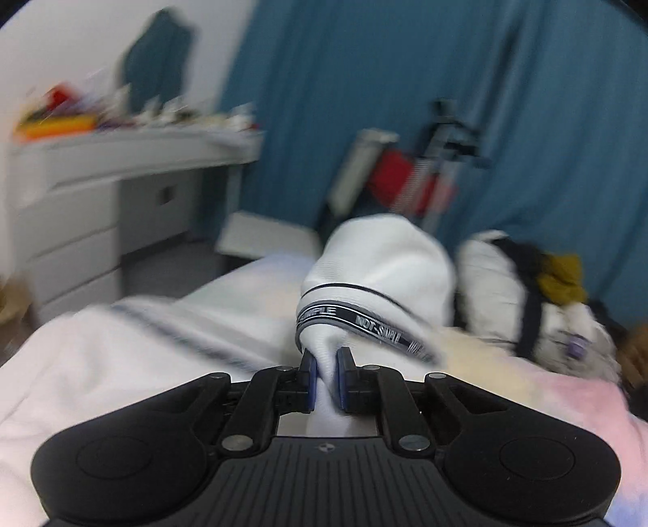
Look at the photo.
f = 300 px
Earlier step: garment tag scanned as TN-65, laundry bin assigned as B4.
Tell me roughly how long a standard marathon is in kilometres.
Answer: A standard marathon is about 42.2 kilometres long.
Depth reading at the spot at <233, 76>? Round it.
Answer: about 1.5 meters
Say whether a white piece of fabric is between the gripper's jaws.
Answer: Yes, white fabric is between the gripper's jaws.
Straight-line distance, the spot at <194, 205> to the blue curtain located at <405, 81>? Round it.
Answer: about 1.5 meters
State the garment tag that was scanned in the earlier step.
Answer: The garment tag was scanned as TN-65.
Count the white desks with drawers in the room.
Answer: One desk.
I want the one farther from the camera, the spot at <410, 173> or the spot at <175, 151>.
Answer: the spot at <410, 173>
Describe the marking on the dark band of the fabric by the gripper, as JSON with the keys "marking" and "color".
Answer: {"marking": "printed lettering", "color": "white"}
